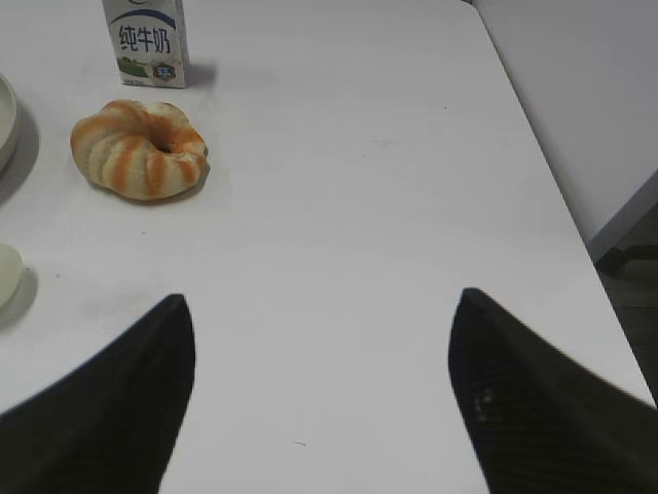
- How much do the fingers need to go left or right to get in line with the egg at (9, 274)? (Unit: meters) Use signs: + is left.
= 0.207
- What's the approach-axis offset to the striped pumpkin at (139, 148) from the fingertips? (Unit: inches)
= 11.4
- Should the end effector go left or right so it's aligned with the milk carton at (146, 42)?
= left
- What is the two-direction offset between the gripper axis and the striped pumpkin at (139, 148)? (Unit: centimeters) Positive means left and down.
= (14.0, 3.3)
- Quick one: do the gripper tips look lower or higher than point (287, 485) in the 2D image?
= higher
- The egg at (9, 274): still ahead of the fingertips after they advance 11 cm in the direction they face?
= yep
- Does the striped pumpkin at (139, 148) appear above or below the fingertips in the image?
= above
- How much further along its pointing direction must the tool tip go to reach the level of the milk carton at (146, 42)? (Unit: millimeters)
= 406
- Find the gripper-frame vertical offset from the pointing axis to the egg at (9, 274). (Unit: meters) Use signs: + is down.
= 0.094
